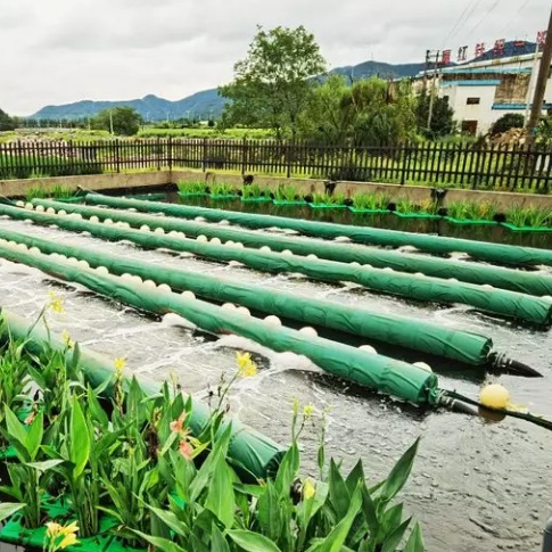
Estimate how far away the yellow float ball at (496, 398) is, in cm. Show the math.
Endpoints: (478, 396), (510, 396)
Actual span: about 26.7 cm
Span in pixels = 510 - 478 = 32 px
Focal length: about 540 px
Depth = focal length * actual span / span in pixels = 540 * 26.7 / 32 = 450.6 cm
